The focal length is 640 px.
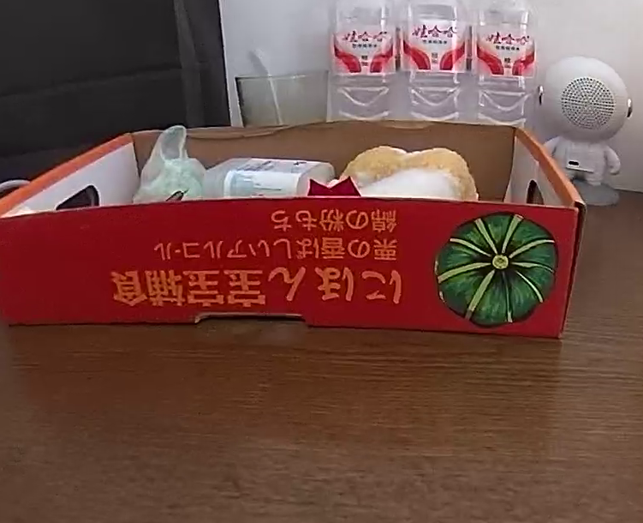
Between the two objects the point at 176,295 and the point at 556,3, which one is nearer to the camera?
the point at 176,295

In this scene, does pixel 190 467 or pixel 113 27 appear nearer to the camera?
pixel 190 467

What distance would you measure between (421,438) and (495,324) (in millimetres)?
94

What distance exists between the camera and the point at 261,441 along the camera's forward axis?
24.2 centimetres

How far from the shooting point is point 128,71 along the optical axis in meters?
0.529

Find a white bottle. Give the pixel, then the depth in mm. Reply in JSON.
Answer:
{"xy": [261, 176], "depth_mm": 456}

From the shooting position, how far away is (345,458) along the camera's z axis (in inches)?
9.05

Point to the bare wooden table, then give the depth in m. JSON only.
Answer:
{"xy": [328, 470], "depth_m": 0.223}

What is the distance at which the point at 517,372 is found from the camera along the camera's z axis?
28.1cm

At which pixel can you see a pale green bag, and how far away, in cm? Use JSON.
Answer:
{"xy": [169, 167], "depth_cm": 48.1}

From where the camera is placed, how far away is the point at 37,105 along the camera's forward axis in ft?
1.819

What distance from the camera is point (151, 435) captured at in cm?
24.8

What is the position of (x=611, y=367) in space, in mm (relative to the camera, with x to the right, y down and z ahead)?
(141, 46, 283)

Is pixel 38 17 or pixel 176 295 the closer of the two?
pixel 176 295

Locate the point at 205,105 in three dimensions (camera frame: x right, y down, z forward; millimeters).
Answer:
(-106, -148, 579)

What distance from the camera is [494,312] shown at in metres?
0.308

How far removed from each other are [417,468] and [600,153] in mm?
429

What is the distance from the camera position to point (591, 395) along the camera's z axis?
0.854 feet

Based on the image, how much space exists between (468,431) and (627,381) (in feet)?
0.300

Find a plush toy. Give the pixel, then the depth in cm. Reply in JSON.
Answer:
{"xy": [413, 171], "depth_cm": 41.3}

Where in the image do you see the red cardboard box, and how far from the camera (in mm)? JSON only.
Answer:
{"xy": [276, 264], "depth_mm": 317}

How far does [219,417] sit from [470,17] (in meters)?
0.442
